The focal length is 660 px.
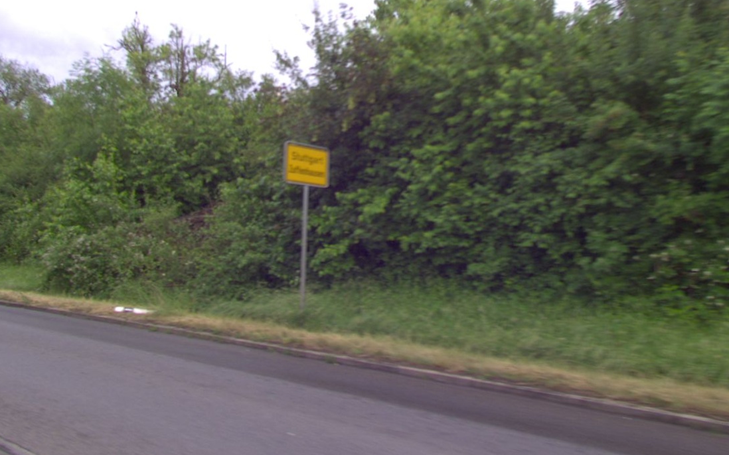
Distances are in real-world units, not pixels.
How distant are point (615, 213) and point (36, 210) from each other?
21.9 meters

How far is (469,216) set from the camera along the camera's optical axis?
38.6 feet

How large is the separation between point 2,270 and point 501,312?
17.6 meters

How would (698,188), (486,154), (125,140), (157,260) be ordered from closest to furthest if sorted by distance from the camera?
(698,188) < (486,154) < (157,260) < (125,140)

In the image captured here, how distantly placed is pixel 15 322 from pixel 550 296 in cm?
906

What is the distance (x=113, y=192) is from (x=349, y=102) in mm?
9111

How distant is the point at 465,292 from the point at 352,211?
2.78 m

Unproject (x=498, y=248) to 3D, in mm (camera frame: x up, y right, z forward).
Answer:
(-353, 2336, 11640)

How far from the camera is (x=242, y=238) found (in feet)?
45.3

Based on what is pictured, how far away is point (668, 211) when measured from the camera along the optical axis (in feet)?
34.4

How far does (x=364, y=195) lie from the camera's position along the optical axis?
12.8 m

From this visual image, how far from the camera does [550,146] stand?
37.7 ft

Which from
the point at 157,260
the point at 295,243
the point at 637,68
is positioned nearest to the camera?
the point at 637,68

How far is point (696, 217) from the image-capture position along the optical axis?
1011 cm

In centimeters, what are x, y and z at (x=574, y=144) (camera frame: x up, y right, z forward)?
(129, 337, 1072)

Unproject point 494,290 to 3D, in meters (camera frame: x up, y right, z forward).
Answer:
(-1.08, 2.28, 11.74)

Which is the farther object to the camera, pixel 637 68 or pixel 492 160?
pixel 492 160

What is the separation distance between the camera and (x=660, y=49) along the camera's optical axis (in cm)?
1080

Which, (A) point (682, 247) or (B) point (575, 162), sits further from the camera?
(B) point (575, 162)

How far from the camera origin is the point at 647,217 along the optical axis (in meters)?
10.6

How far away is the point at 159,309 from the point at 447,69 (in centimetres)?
665

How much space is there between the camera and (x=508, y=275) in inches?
469
